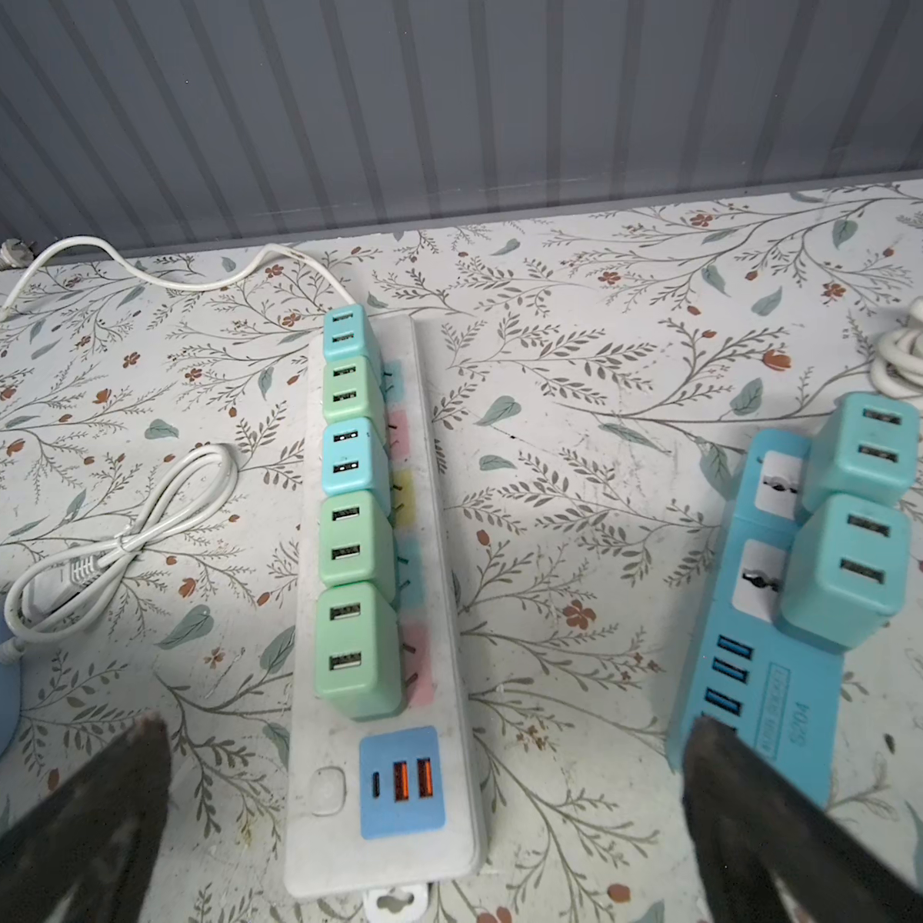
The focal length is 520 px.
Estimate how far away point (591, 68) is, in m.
0.404
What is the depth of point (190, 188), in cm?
53.8
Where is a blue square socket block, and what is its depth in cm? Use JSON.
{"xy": [401, 783], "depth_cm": 21.1}
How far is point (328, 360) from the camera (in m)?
0.294
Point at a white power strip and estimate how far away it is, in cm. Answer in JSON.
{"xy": [334, 863], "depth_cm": 19.9}
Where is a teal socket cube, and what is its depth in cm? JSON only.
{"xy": [862, 459], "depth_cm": 19.7}
